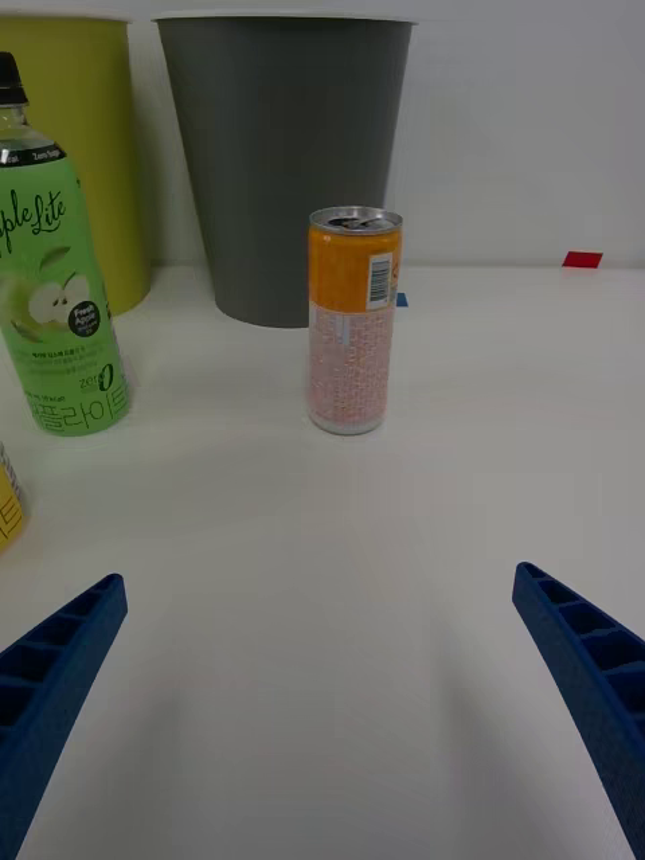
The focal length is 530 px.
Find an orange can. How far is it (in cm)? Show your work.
Pixel: (354, 320)
Edge pixels: (353, 434), (355, 207)
Size in pixels = √((355 − 353)² + (434 − 207)²) = 227 px
Real size ≈ 13.9 cm
Depth = focal length × real size / size in pixels = 530 × 13.9 / 227 = 32.5 cm
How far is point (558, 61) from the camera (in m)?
0.51
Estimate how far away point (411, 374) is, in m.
0.42
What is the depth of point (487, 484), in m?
0.31
